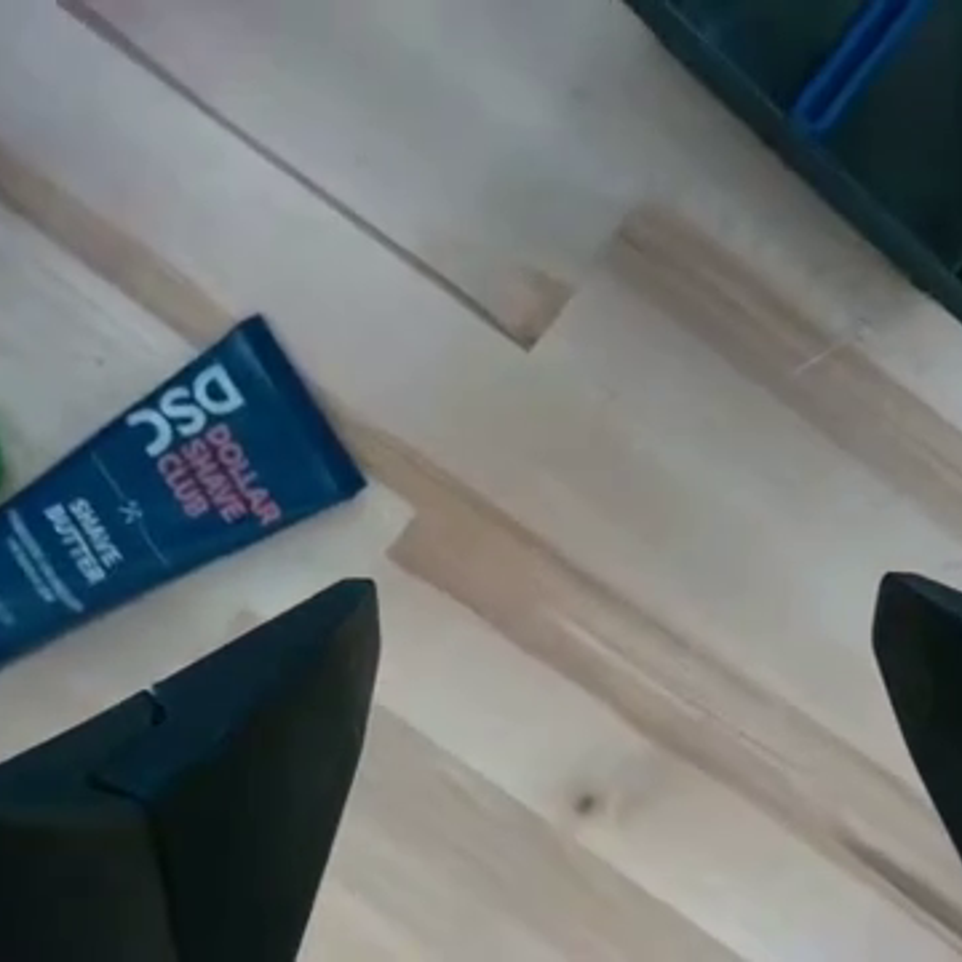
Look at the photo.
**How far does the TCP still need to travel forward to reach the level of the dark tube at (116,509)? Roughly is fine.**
0.08 metres.

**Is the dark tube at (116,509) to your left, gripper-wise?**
Yes.

